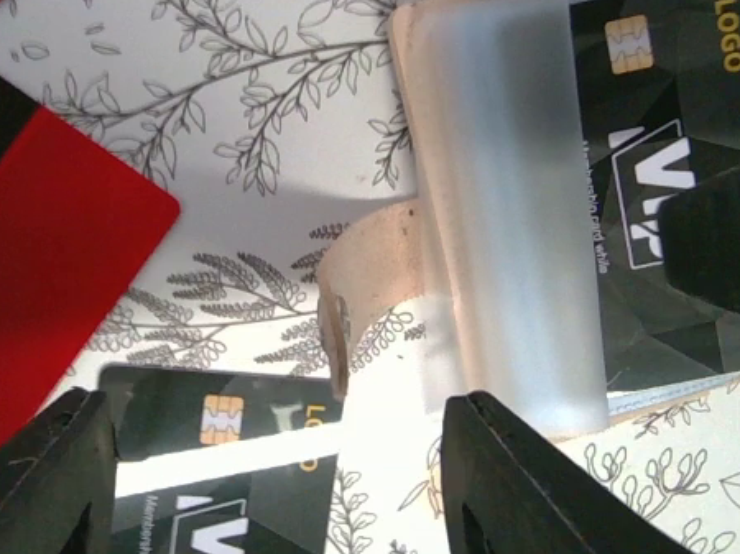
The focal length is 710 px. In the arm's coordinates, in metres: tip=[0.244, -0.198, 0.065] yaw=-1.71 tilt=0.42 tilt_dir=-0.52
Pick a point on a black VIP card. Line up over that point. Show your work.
Black VIP card: pixel (673, 58)
Where the gripper would land: (237, 319)
Error right in the image ≈ 0.089 m
Error up in the image ≈ 0.055 m
Image right, in the arm's axes = (cos(yaw), sin(yaw)) = (cos(-1.71), sin(-1.71)) = (-0.139, -0.990)
Image up, in the arm's axes = (-sin(yaw), cos(yaw)) = (0.990, -0.139)
Move = error right × image right + error up × image up = 0.089 × (-0.139, -0.990) + 0.055 × (0.990, -0.139) = (0.042, -0.096) m
Goal = tip + move = (0.244, -0.198) + (0.042, -0.096) = (0.286, -0.294) m
Distance to move = √(0.042² + (-0.096)²) = 0.105 m
Lined up to begin with (within 0.02 m)? 0.105 ≥ 0.02, so no
